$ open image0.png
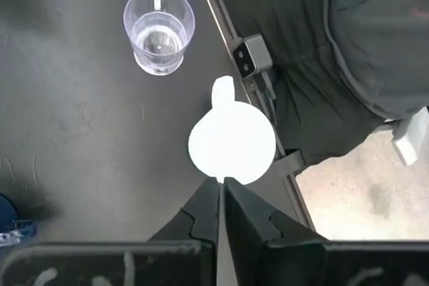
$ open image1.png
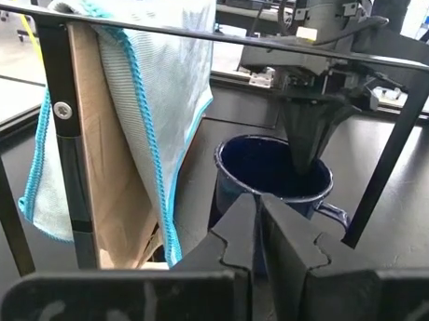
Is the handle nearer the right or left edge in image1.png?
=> Right.
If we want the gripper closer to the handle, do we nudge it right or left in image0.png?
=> Left.
